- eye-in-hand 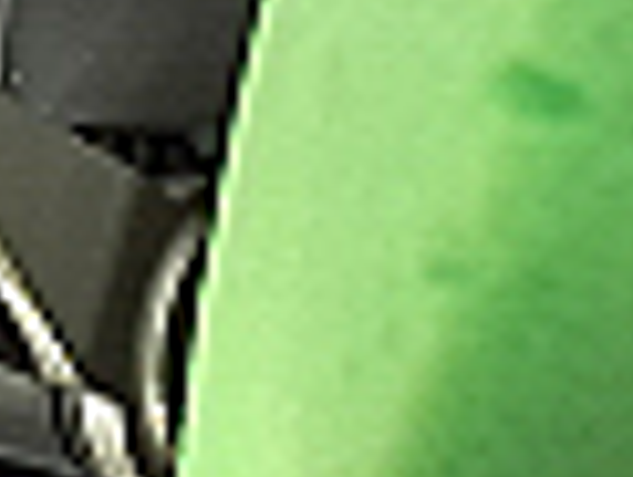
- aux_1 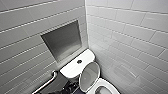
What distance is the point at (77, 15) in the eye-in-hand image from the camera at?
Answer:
0.451 meters
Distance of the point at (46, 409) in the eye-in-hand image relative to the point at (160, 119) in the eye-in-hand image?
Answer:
0.167 meters
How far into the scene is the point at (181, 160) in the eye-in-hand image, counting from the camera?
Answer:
0.437 meters
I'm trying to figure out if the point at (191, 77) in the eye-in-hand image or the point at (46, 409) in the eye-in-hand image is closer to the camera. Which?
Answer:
the point at (46, 409) in the eye-in-hand image
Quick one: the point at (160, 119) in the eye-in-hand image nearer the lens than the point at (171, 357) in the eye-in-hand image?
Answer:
nope
